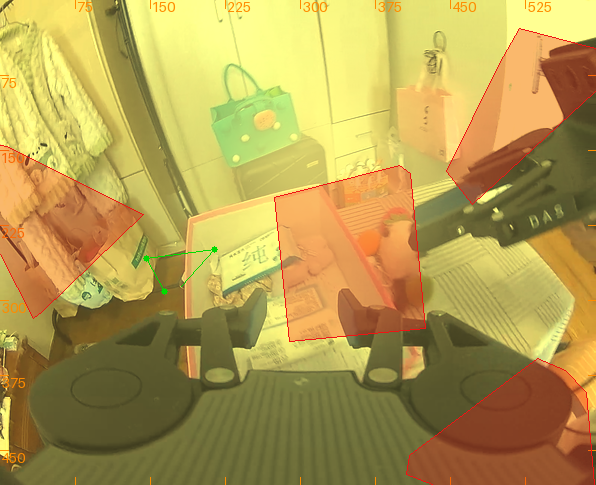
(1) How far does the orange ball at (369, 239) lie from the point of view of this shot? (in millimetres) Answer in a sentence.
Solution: The camera depth at the orange ball at (369, 239) is 423 millimetres.
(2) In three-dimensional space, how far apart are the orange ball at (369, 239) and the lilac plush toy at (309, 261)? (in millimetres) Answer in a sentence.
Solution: The lilac plush toy at (309, 261) lies at a distance from the orange ball at (369, 239) of about 100 millimetres.
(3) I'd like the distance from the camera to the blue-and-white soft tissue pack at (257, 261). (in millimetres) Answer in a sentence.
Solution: The blue-and-white soft tissue pack at (257, 261) sits 402 millimetres from the camera.
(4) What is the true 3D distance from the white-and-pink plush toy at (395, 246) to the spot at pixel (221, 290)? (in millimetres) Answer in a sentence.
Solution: The distance separating the white-and-pink plush toy at (395, 246) and the spot at pixel (221, 290) is roughly 257 millimetres.
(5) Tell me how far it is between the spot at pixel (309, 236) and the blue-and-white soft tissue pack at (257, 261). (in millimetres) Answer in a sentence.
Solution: The real-world distance between the spot at pixel (309, 236) and the blue-and-white soft tissue pack at (257, 261) is approximately 104 millimetres.
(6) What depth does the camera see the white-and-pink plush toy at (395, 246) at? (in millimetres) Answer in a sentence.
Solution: The white-and-pink plush toy at (395, 246) lies at roughly 379 millimetres from the camera.
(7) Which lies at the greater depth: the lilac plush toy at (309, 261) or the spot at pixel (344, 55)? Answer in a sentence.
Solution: Checking the lilac plush toy at (309, 261) against the spot at pixel (344, 55), the farther from the camera turns out to be the spot at pixel (344, 55).
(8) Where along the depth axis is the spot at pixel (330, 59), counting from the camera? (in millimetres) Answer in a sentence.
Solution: The distance from the camera to the spot at pixel (330, 59) is 1021 millimetres.
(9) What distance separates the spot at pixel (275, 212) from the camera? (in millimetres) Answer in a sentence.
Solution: Measured from the camera, the spot at pixel (275, 212) is 427 millimetres away.
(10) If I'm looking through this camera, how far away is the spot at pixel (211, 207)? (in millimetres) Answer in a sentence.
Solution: The image puts the spot at pixel (211, 207) at a depth of 1240 millimetres.
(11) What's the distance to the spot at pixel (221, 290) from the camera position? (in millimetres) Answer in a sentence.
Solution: The spot at pixel (221, 290) appears at a camera distance of 383 millimetres.
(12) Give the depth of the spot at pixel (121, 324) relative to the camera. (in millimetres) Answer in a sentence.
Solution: Looking through the camera, the spot at pixel (121, 324) is about 1123 millimetres away.
